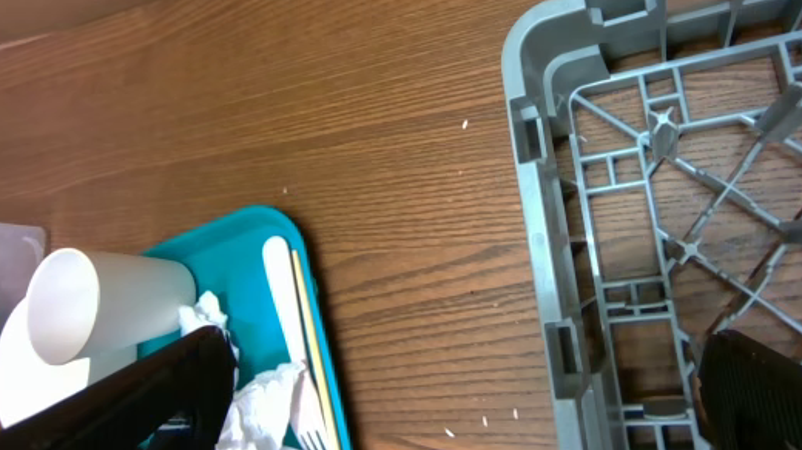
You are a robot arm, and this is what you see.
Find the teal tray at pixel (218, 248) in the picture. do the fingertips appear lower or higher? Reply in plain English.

The fingertips are lower in the picture.

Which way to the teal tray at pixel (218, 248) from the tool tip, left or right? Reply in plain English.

To reach the teal tray at pixel (218, 248), the hand has to go left.

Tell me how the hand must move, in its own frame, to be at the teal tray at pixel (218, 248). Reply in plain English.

In the end effector's own frame, reaching the teal tray at pixel (218, 248) takes a move of 7.9 in to the left, 5.9 in down and 10.4 in forward.

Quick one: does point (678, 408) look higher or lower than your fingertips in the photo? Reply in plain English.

In the photo, point (678, 408) appears lower than the fingertips.

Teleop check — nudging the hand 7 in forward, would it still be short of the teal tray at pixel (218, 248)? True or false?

true

